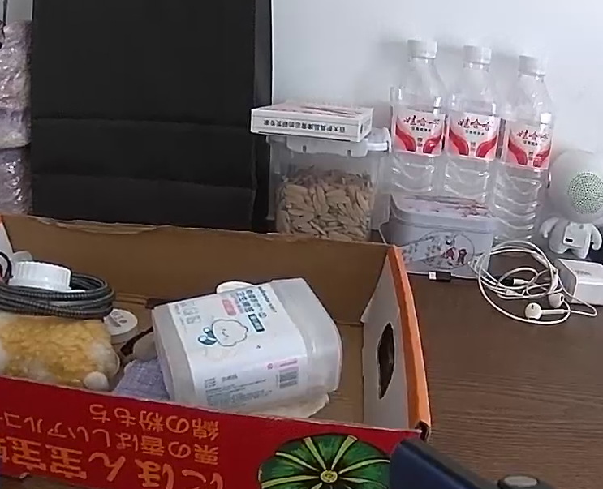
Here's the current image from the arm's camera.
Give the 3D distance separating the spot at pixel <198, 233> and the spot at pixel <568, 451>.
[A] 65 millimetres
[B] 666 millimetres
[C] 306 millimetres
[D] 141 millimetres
C

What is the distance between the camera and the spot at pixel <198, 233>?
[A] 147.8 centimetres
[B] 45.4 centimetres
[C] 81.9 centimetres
B

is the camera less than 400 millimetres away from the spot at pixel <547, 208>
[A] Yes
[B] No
B

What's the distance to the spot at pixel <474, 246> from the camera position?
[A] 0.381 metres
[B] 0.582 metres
B

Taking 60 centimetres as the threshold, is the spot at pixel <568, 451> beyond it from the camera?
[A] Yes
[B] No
B

